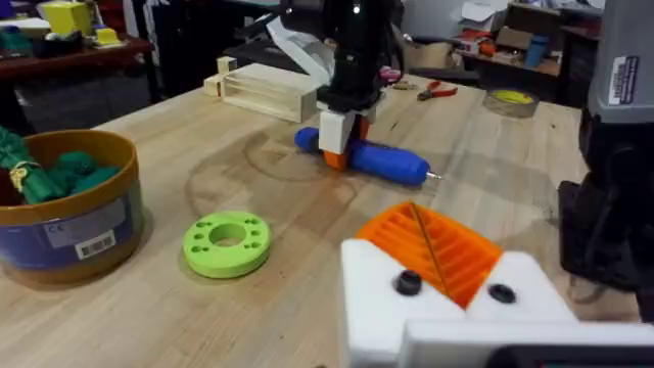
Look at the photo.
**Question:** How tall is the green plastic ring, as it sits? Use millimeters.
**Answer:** About 21 millimetres.

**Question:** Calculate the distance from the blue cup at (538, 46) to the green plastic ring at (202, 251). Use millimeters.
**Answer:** About 2011 millimetres.

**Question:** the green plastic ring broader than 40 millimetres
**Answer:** Yep.

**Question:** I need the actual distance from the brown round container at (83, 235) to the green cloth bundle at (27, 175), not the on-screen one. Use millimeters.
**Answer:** About 97 millimetres.

